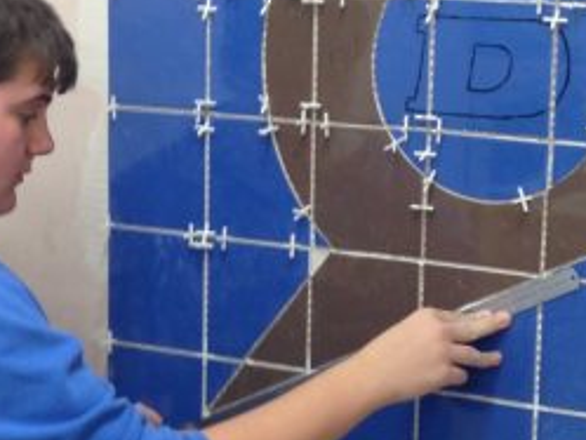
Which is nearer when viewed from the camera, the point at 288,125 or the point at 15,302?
the point at 15,302

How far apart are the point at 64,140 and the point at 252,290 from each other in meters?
0.29

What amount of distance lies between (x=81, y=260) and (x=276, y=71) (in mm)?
333

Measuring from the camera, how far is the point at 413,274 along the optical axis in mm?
1506

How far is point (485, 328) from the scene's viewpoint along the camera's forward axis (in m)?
1.46

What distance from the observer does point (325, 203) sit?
5.08 ft

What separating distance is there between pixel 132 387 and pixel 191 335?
10 cm

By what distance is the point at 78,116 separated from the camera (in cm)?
171

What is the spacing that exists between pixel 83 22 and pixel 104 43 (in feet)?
0.12

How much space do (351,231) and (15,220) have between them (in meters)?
0.44

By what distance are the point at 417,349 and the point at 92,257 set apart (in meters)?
0.45

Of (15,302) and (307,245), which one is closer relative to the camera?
(15,302)

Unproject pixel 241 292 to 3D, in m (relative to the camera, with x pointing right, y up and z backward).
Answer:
(-0.05, -0.07, -1.62)

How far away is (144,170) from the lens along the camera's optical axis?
167 centimetres

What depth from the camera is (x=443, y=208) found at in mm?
1482

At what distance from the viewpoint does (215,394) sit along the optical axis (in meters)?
1.65

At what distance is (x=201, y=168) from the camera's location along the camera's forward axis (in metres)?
1.63

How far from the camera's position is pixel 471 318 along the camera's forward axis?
1469mm

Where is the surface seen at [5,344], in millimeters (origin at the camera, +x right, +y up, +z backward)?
(-230, -100, -1276)

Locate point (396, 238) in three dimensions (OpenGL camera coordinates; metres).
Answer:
(0.10, -0.02, -1.51)
